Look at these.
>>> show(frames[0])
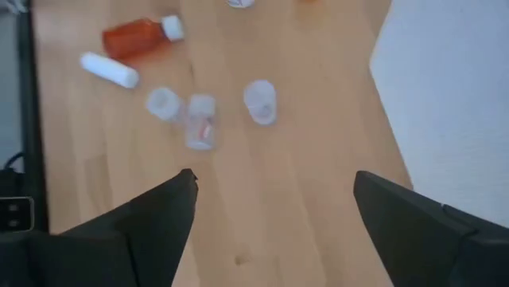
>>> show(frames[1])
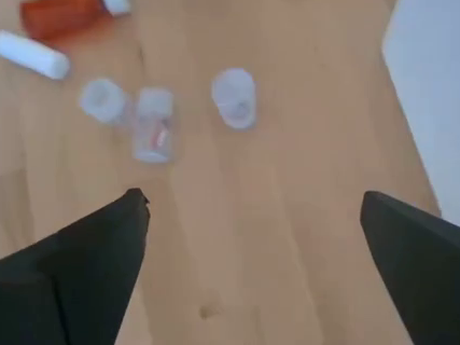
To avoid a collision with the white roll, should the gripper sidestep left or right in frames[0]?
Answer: Right.
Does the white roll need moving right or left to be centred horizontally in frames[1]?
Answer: Right.
